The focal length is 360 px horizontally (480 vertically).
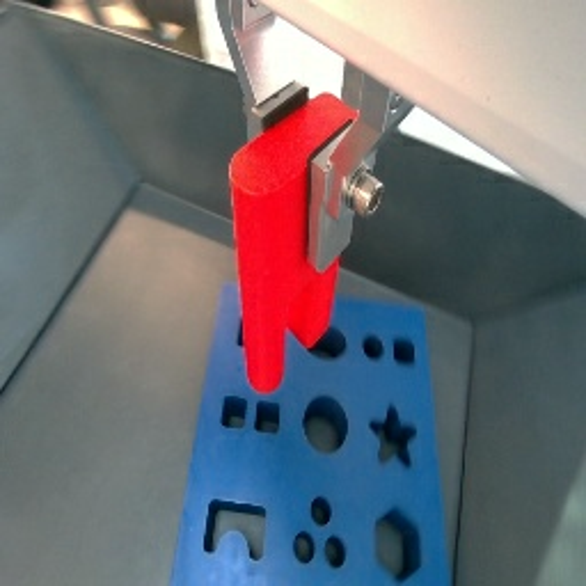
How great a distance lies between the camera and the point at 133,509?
0.35m

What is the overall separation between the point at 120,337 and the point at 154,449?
0.377 feet

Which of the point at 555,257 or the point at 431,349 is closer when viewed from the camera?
the point at 555,257

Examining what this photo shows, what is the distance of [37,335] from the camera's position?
0.42 m

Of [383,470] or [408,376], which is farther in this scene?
[408,376]

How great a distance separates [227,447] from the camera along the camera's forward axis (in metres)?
0.33

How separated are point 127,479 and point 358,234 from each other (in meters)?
0.33

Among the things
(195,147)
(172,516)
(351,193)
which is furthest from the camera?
(195,147)

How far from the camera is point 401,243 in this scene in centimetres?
43.2

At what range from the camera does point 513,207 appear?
363mm

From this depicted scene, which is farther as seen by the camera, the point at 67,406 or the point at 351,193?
the point at 67,406

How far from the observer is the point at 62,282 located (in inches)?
17.44

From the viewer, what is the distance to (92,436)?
1.245 ft

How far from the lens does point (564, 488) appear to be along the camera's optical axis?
30.6cm

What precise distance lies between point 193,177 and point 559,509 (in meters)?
0.48

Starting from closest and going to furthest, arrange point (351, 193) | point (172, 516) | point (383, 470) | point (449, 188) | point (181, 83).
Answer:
point (351, 193)
point (383, 470)
point (172, 516)
point (449, 188)
point (181, 83)

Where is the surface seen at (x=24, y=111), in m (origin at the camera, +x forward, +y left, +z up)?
(0.435, 0.323, 0.168)

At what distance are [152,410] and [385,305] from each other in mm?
274

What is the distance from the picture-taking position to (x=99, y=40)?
438 millimetres

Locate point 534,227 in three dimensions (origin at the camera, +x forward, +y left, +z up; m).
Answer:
(0.364, -0.256, 0.050)

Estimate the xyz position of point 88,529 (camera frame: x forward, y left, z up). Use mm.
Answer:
(344, 193, -173)

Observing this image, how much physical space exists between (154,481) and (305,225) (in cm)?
31.6

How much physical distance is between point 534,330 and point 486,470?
128 mm
